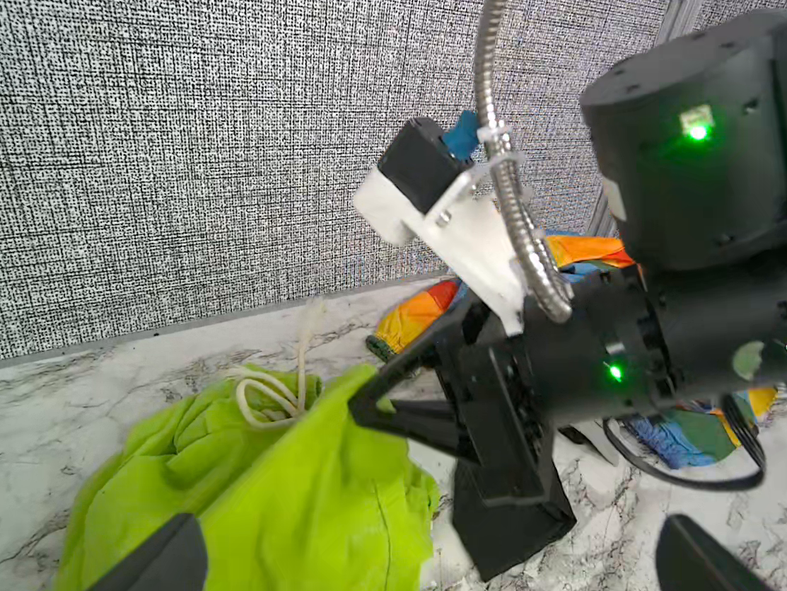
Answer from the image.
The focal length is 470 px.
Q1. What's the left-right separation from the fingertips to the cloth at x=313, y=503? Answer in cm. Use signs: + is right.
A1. -6.7

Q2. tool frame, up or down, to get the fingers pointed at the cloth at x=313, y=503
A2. down

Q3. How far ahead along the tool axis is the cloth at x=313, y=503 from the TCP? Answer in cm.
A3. 13.6

